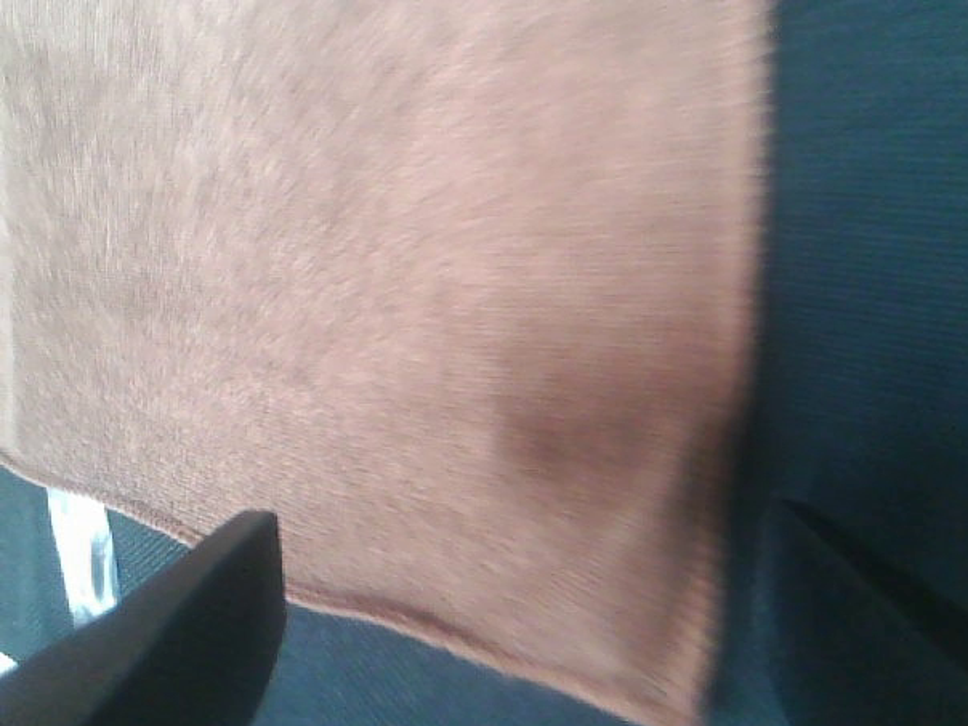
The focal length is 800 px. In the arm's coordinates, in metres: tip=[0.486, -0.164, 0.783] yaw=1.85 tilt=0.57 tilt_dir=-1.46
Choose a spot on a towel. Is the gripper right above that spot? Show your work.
Towel: at (399, 271)
Spot straight below the gripper: (607, 485)
Gap right in the picture ≈ -0.049 m
Gap up in the picture ≈ 0.035 m
Picture right, in the arm's axes = (cos(yaw), sin(yaw)) = (cos(1.85), sin(1.85)) = (-0.276, 0.961)
Picture up, in the arm's axes = (-sin(yaw), cos(yaw)) = (-0.961, -0.276)
Move = gap right × picture right + gap up × picture up = -0.049 × (-0.276, 0.961) + 0.035 × (-0.961, -0.276) = (-0.020, -0.057) m
Target = tip + move = (0.486, -0.164) + (-0.020, -0.057) = (0.466, -0.221) m
Length of the move = √((-0.020)² + (-0.057)²) = 0.060 m
Lined up (within 0.02 m)? 0.060 ≥ 0.02, so no
